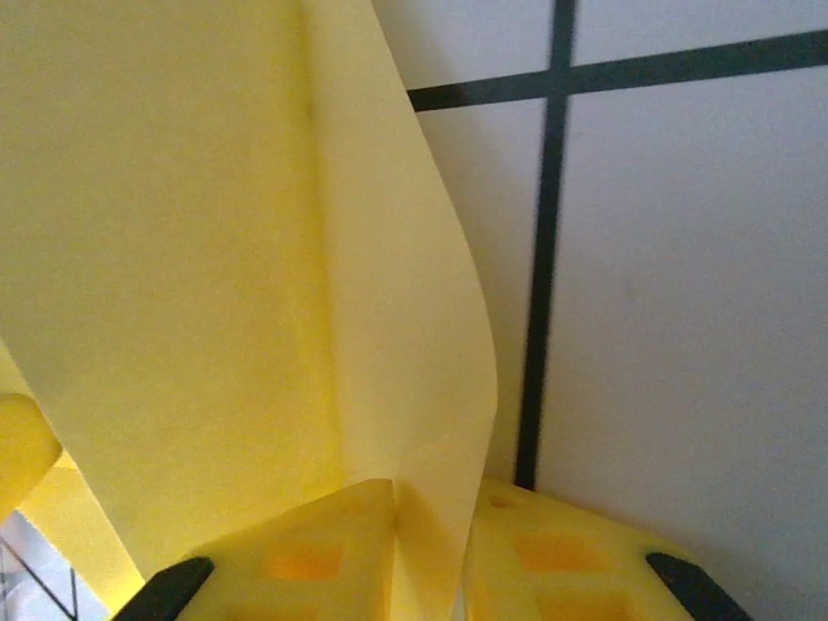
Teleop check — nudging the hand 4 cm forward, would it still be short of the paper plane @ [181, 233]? no
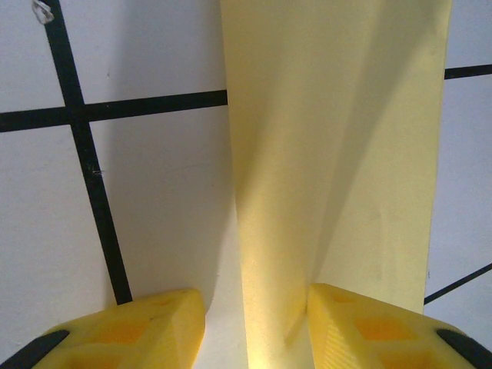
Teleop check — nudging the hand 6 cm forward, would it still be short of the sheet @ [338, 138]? no
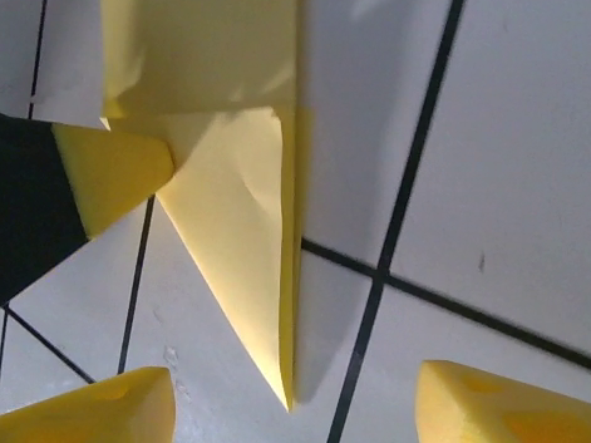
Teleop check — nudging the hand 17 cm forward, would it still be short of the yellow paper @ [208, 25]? no
